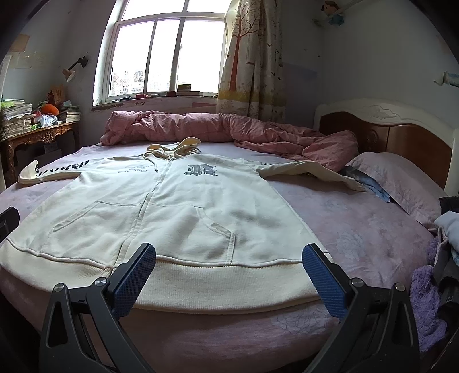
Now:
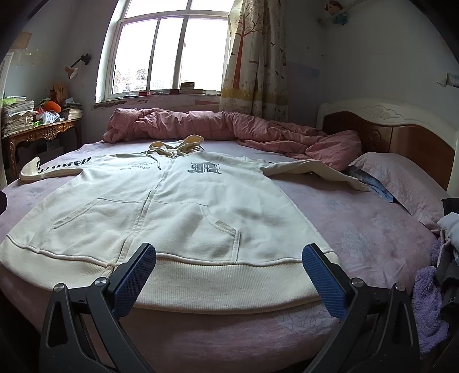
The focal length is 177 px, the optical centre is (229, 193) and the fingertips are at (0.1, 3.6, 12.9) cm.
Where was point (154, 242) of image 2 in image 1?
[152, 243]
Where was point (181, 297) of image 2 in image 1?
[177, 297]
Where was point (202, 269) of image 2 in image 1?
[198, 270]
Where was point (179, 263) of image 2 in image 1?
[175, 264]
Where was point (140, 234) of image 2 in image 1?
[137, 236]
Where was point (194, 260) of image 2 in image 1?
[189, 261]
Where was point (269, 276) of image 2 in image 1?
[264, 277]
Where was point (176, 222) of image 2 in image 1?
[172, 224]
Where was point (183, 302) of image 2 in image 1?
[179, 302]
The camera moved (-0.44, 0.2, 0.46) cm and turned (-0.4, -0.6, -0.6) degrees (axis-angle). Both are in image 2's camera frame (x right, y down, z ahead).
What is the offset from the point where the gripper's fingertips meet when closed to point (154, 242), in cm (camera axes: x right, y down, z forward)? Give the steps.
Same point in image 1: (152, 243)
Lens distortion: too large to triangulate
Depth by eye ~ 19.8 cm
Right of the camera ~ -9.3 cm
Down from the camera ~ 6.1 cm
From the fingertips = (right, down, depth) - fingertips = (-9.3, 6.1, 19.8) - (0.1, 3.6, 12.9) = (-9.4, 2.5, 6.9) cm
Would the fingertips close on that exact spot? no
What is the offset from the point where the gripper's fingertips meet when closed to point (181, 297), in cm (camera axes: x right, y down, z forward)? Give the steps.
Same point in image 1: (177, 297)
Lens distortion: too large to triangulate
Depth by eye ~ 14.4 cm
Right of the camera ~ -4.6 cm
Down from the camera ~ 10.0 cm
From the fingertips = (right, down, depth) - fingertips = (-4.6, 10.0, 14.4) - (0.1, 3.6, 12.9) = (-4.7, 6.4, 1.5) cm
Would the fingertips close on that exact spot? no
